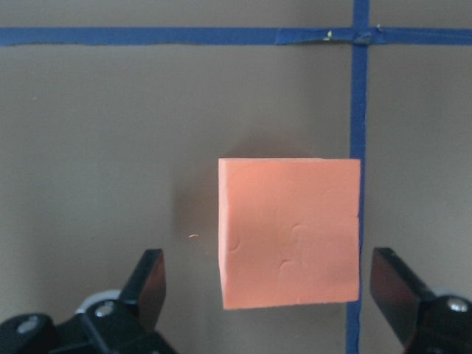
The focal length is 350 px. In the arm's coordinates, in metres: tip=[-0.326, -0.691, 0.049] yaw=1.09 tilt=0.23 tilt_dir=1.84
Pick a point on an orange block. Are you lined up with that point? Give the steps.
Orange block: pixel (289, 232)
Where the gripper would land: (266, 259)
Gap right in the picture ≈ 0.006 m
Gap up in the picture ≈ 0.016 m
Picture right, in the arm's axes = (cos(yaw), sin(yaw)) = (cos(1.09), sin(1.09)) = (0.462, 0.887)
Picture up, in the arm's axes = (-sin(yaw), cos(yaw)) = (-0.887, 0.462)
Move = gap right * picture right + gap up * picture up = 0.006 * (0.462, 0.887) + 0.016 * (-0.887, 0.462) = (-0.011, 0.013) m
Target = tip + move = (-0.326, -0.691) + (-0.011, 0.013) = (-0.337, -0.678) m
Length of the move = sqrt((-0.011)^2 + 0.013^2) = 0.017 m
Lined up (within 0.02 m)? 0.017 < 0.02, so yes
